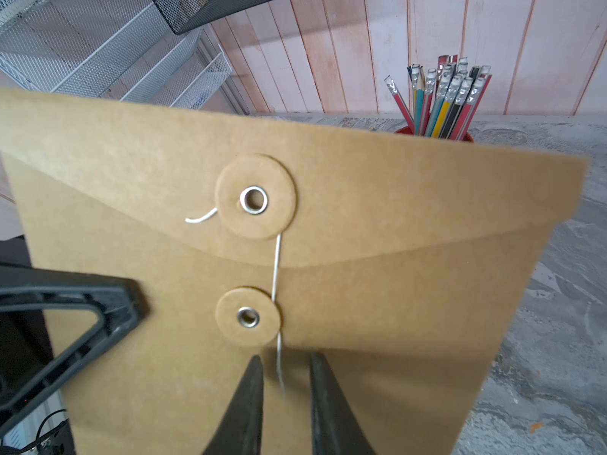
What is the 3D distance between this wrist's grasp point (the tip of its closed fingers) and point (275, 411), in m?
0.021

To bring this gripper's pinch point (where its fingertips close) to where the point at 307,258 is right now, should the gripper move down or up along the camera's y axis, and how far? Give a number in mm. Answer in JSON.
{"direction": "up", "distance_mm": 40}

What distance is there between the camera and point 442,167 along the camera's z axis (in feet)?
0.237

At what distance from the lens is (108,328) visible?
0.296 feet

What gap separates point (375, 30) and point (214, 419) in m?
0.539

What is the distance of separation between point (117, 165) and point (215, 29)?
2.320ft

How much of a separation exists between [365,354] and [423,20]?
1.597ft

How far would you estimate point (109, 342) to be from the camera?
90mm

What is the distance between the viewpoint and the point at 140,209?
8.0 cm

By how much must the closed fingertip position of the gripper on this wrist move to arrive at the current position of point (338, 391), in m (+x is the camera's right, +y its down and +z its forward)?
(0.015, -0.006, -0.021)

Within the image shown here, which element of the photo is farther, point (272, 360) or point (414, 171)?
point (272, 360)

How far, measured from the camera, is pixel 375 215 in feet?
0.256

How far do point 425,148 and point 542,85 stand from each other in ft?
1.549

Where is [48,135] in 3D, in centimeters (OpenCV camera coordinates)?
(-8.2, -2.8, 7.6)

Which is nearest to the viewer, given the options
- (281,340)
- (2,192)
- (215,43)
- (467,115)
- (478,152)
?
(478,152)

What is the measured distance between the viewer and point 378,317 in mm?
88

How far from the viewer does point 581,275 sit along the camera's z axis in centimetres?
27.8

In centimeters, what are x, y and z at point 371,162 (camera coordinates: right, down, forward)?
(1.9, -1.7, 7.4)

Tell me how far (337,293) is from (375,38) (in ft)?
1.652

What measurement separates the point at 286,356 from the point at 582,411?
29.5 cm

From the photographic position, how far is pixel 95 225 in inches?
3.21

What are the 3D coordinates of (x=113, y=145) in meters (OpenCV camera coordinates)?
(-0.060, -0.024, 0.077)

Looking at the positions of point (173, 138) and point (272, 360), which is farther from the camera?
point (272, 360)

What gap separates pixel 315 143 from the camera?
2.89 inches

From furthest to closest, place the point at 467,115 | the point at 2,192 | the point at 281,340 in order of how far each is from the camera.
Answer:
the point at 2,192 > the point at 467,115 > the point at 281,340

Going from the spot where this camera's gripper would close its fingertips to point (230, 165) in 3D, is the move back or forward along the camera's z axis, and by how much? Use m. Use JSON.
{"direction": "back", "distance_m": 0.020}

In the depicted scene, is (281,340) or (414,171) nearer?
(414,171)
